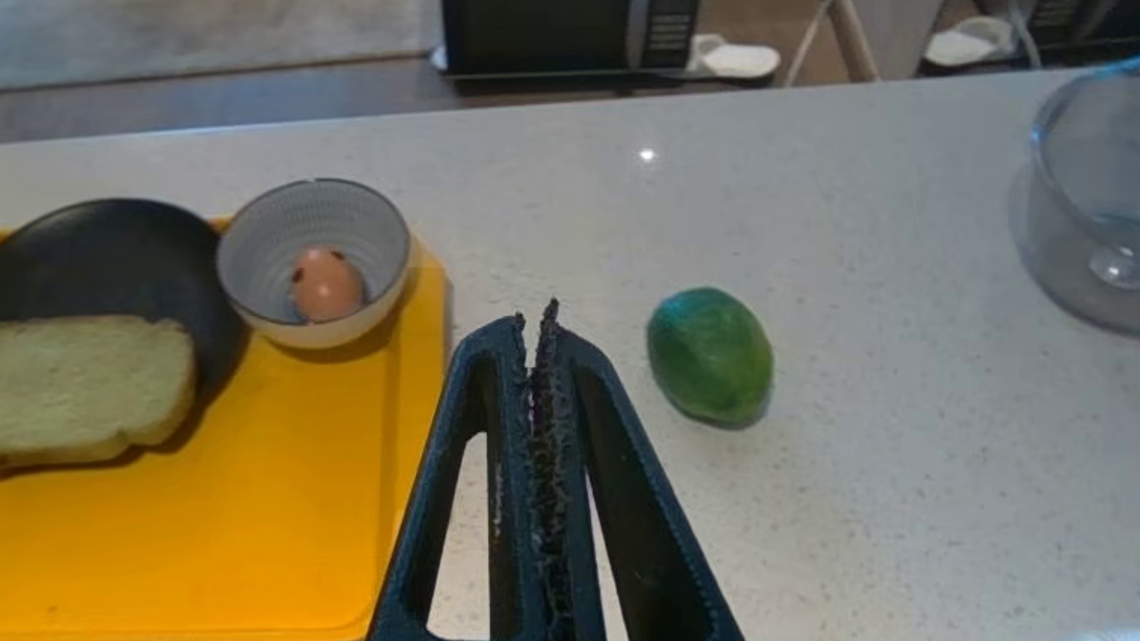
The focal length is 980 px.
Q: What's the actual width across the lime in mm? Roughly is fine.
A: 68 mm.
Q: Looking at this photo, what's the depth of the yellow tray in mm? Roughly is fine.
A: 555 mm.
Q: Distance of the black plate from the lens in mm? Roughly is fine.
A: 657 mm.
